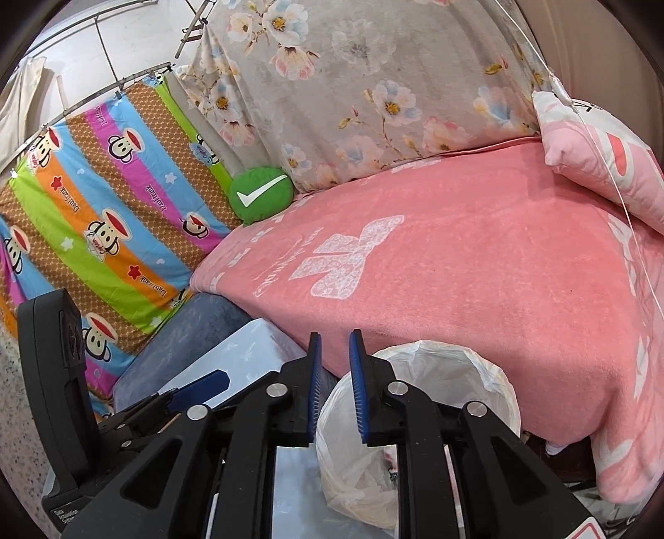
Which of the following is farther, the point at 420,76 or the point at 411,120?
the point at 411,120

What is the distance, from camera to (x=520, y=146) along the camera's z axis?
0.532 metres

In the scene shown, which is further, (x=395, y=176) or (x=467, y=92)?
(x=395, y=176)

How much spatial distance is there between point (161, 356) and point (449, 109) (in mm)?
1322

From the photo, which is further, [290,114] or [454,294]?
[290,114]

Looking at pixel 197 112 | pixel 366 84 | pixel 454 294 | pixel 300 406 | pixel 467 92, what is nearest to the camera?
pixel 300 406

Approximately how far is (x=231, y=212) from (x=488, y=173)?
1.225 meters

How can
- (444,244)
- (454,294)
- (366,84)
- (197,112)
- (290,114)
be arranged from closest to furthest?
(454,294) → (444,244) → (366,84) → (290,114) → (197,112)

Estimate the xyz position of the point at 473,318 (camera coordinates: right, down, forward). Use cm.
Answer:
(17.8, 5.0, 29.1)

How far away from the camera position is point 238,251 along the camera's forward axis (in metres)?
1.043

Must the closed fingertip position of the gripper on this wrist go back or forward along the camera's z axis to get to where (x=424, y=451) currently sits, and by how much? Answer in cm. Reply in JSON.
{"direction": "back", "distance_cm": 7.6}

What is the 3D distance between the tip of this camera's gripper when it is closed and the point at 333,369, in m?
0.485

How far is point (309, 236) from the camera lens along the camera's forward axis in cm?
77.6

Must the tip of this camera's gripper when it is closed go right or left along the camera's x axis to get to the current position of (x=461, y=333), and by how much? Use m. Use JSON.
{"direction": "right", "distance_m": 0.159}

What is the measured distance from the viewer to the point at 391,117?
734 millimetres

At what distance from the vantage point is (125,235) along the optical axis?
0.845m

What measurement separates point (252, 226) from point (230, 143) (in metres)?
0.474

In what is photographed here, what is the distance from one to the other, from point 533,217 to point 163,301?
135.8 cm

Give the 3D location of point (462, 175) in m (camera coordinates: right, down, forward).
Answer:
(0.341, -0.274, 0.581)

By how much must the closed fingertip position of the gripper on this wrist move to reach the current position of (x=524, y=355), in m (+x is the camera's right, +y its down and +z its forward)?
(0.218, 0.051, 0.096)

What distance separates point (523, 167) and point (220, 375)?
713mm

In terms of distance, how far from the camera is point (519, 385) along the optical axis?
238 millimetres

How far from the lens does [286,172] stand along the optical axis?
1.259m

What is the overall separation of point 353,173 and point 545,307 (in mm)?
952

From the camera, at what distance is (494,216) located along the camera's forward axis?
40.4 cm

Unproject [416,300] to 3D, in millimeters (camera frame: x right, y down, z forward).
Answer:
(122, 32, 368)

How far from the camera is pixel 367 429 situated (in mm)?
68
